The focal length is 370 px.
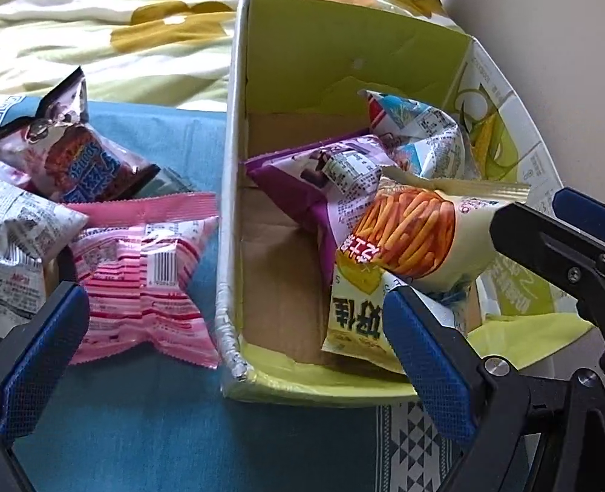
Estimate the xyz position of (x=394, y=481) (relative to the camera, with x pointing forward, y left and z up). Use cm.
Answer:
(24.7, -8.0, -18.8)

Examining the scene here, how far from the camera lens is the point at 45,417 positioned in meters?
0.217

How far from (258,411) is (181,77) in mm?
594

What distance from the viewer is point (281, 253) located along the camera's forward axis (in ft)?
1.044

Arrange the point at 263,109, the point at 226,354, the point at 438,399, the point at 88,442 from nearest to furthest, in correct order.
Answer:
the point at 438,399
the point at 226,354
the point at 88,442
the point at 263,109

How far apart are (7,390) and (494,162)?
39.0 cm

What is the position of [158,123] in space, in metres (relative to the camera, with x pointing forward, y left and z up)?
(0.361, 0.152, 0.130)

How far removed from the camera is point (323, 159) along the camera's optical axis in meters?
0.270

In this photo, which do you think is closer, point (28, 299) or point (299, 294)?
point (28, 299)

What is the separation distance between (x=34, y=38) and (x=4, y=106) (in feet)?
1.724

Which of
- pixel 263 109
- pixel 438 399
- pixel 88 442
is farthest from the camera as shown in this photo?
pixel 263 109

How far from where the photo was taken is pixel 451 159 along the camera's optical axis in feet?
1.002

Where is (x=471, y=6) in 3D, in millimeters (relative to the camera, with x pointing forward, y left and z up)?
(1045, -658, 808)

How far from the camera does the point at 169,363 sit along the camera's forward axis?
0.869ft

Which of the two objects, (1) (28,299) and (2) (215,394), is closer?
(1) (28,299)

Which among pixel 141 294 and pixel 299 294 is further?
pixel 299 294

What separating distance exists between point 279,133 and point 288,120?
25 millimetres

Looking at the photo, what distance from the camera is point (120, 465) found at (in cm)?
21.9

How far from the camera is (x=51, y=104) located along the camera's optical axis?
247mm

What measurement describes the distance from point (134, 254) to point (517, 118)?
349mm

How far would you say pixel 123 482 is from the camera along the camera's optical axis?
0.703ft

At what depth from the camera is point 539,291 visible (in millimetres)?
263

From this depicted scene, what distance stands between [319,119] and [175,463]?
0.362 metres
